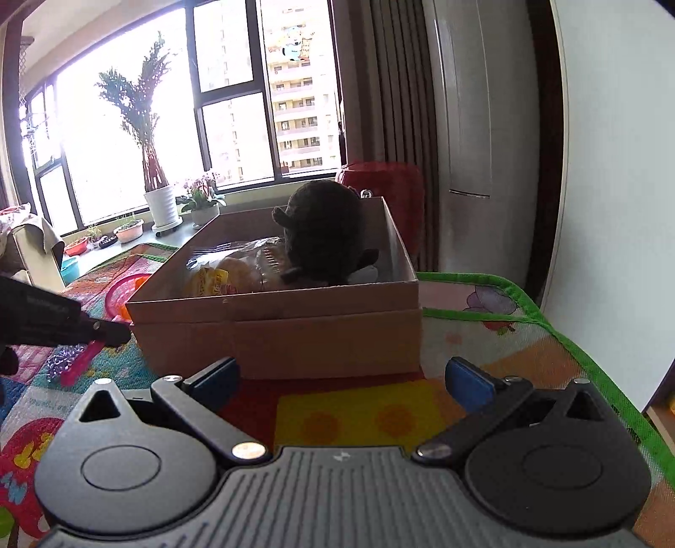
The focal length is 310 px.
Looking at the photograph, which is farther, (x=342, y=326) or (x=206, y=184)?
(x=206, y=184)

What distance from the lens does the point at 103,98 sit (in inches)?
77.67

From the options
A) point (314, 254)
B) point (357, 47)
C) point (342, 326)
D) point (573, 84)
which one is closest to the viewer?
point (342, 326)

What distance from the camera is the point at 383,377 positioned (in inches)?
7.78

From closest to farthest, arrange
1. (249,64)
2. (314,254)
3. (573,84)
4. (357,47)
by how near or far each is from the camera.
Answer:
(314,254), (573,84), (357,47), (249,64)

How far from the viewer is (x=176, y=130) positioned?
8.219 feet

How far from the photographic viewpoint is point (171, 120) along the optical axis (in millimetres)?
2444

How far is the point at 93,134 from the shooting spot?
2.331m

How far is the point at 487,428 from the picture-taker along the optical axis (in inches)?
2.46

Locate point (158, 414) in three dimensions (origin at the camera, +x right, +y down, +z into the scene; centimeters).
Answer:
(-5.4, 3.9, 7.6)

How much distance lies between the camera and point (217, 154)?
106.83 inches

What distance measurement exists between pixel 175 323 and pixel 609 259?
706 mm

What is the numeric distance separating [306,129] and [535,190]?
234.8 cm

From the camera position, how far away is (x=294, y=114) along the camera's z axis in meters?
2.584

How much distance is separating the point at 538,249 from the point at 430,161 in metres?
0.486

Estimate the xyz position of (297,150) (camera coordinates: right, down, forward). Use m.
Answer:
(-0.420, -1.256, 2.757)

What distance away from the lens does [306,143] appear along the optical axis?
2734 millimetres

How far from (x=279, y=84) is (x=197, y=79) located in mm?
813

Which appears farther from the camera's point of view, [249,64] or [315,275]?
[249,64]

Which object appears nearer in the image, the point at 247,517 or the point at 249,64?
the point at 247,517

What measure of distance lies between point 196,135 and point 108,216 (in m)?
1.470

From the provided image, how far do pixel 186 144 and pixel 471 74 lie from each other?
2.795 m

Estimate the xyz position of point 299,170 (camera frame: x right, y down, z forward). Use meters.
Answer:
(-0.403, -1.089, 2.861)
